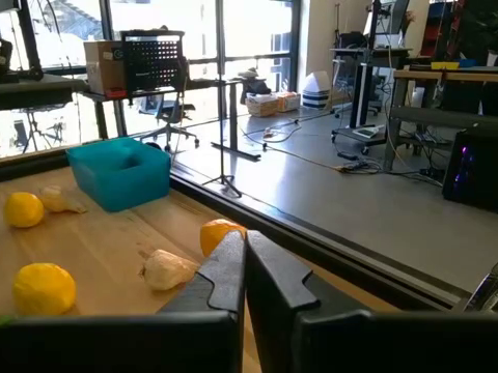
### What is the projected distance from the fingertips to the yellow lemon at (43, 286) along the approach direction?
15 cm.

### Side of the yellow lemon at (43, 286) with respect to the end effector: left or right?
Left.

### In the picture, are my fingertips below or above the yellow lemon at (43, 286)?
Above.

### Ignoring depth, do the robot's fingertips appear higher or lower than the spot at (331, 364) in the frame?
Higher.

